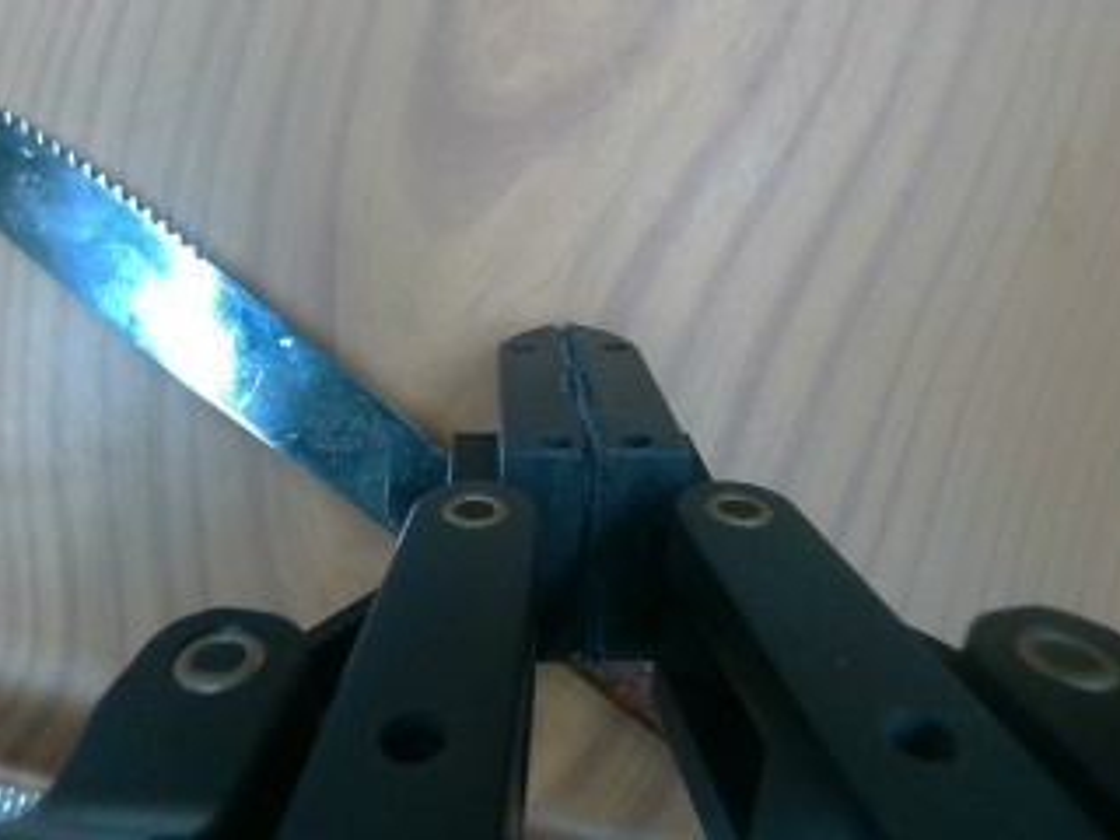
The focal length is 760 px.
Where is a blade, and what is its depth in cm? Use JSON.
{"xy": [183, 313], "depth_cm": 10.3}
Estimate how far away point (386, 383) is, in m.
0.107
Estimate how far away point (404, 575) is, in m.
0.066
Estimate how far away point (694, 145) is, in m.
0.106
